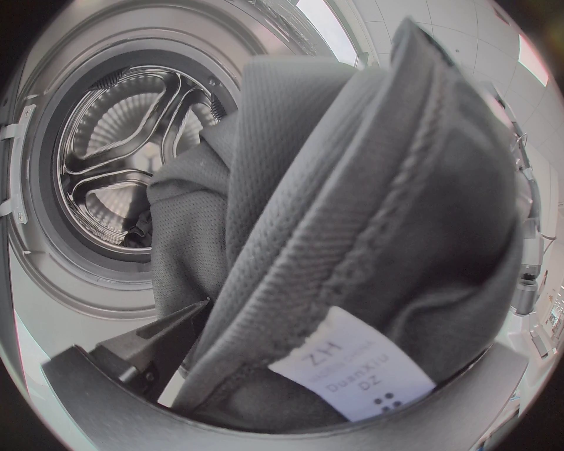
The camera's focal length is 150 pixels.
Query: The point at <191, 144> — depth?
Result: 14.8 inches.
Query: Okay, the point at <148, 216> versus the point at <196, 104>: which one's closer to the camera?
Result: The point at <148, 216>.
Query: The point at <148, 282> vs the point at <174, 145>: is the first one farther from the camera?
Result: Nope.
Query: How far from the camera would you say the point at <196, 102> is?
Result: 13.3 inches.
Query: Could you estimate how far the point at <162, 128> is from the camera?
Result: 11.6 inches.
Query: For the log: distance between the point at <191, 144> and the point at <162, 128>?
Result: 3.8 inches.
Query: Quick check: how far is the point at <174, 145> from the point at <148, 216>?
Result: 8.1 inches.
